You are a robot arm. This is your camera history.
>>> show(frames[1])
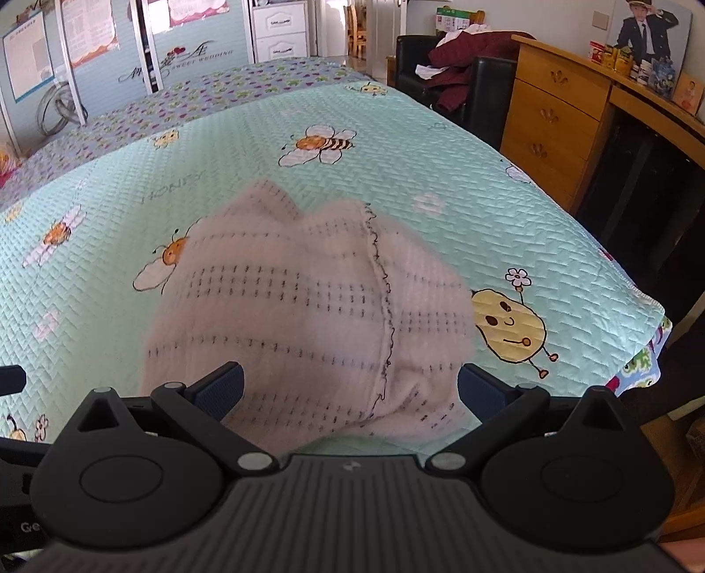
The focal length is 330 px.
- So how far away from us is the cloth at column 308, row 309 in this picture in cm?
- Roughly 22.1 cm
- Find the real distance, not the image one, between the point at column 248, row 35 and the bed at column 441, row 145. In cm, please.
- Roughly 208.8 cm
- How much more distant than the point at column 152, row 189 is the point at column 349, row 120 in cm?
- Roughly 13.5 cm
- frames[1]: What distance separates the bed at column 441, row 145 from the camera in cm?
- Roughly 54.9 cm
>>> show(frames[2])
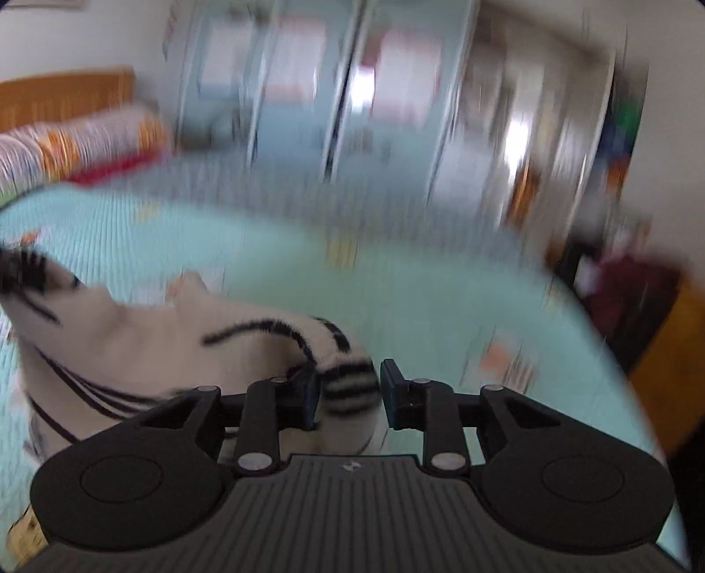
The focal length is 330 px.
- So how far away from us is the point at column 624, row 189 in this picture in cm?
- Roughly 166.8 cm
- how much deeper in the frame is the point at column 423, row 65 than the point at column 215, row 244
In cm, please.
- Roughly 112.7 cm
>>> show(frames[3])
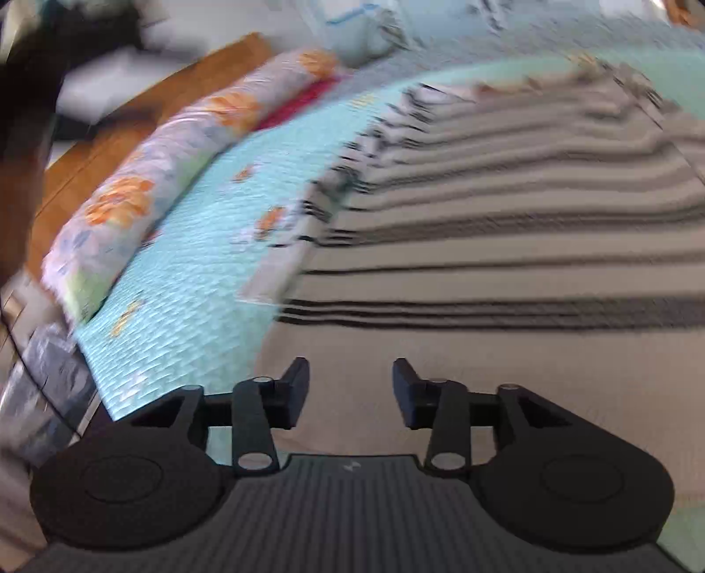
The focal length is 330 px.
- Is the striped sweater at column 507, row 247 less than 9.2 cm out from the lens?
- No
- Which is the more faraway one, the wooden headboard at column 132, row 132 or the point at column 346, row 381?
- The wooden headboard at column 132, row 132
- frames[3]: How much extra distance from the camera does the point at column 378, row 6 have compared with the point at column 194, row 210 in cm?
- Roughly 103.6 cm
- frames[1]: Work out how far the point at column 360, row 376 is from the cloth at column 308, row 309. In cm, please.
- Roughly 5.8 cm
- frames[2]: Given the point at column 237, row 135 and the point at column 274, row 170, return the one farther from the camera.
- The point at column 237, row 135
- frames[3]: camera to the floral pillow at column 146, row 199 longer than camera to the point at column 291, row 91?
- No
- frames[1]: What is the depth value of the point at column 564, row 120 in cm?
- Roughly 84.5 cm
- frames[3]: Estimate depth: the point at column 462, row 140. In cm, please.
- Roughly 31.9 cm
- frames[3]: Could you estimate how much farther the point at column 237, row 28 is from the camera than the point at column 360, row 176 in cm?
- Roughly 104.4 cm
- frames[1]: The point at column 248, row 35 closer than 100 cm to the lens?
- No
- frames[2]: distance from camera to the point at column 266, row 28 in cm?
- Roughly 177.3 cm
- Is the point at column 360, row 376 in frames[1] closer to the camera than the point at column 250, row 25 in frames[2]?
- Yes
